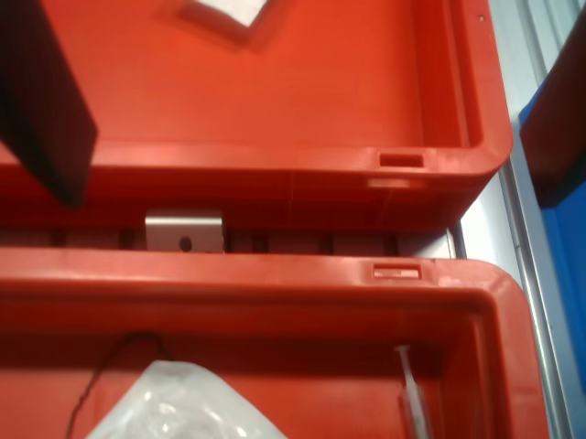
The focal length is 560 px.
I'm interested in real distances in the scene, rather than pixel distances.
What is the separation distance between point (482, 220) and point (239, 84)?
18.3 centimetres

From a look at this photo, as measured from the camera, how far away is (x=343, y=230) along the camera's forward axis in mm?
338

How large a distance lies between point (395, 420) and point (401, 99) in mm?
208

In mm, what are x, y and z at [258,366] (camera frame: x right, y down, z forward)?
(-19, 85, 310)

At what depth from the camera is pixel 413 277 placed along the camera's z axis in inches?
9.94

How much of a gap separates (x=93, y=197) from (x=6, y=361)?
0.333 ft

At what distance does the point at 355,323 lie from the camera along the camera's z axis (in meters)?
0.290

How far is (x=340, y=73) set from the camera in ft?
1.280

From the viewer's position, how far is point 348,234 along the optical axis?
34.5 cm

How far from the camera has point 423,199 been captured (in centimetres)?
30.1

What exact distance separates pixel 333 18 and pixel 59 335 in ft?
0.919

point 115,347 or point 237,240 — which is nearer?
point 115,347

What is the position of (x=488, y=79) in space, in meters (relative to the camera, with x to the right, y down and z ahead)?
(0.104, -0.072, 0.299)

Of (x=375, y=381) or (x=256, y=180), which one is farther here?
(x=375, y=381)

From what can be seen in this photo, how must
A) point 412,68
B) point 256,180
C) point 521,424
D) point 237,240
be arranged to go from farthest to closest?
point 412,68
point 237,240
point 256,180
point 521,424

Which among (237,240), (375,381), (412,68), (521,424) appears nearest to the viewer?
(521,424)

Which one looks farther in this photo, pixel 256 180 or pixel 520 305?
pixel 256 180

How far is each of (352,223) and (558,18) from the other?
24.2cm

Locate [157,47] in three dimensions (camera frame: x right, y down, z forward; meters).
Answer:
(-0.095, -0.116, 0.390)

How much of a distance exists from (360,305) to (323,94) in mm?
172

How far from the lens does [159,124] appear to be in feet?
1.200

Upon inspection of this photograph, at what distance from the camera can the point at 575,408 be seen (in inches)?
12.17

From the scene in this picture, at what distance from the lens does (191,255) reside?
0.830 feet
